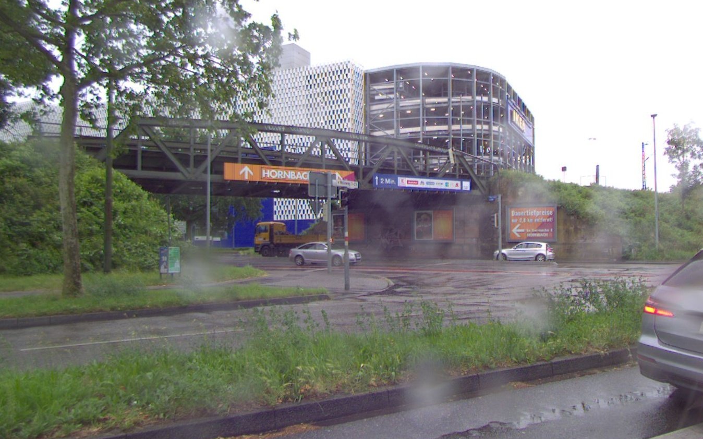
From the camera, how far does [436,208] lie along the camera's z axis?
43.3 meters

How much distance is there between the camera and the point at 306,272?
2071 cm

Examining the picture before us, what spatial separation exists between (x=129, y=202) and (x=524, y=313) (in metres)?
23.2

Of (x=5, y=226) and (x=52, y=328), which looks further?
(x=5, y=226)

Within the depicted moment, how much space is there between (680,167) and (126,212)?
4587 centimetres

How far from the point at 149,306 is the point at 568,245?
3422 cm

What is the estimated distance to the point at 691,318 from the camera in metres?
3.84

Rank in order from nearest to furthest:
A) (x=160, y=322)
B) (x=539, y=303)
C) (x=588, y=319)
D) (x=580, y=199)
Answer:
(x=588, y=319) → (x=539, y=303) → (x=160, y=322) → (x=580, y=199)

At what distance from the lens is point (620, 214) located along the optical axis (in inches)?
1544

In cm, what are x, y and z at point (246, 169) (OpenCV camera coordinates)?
(-661, -307, 3327)

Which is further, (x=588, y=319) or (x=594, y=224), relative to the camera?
(x=594, y=224)

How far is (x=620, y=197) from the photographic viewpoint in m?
44.5

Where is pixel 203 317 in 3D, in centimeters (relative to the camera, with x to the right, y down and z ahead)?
(-340, 219, 1213)

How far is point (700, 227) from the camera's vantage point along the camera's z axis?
40.4 metres

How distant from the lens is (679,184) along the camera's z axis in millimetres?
45405

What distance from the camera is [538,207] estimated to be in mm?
39283

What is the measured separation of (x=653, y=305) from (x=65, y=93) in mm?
12452

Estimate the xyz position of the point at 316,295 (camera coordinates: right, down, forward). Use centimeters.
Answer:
(-92, 200, 1397)

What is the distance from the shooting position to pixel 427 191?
44.5 meters

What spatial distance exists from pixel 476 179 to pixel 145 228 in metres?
26.6

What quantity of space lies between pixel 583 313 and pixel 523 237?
34.0 m

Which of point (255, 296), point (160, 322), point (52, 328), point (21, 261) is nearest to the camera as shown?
point (52, 328)

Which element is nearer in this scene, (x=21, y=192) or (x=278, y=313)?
(x=278, y=313)
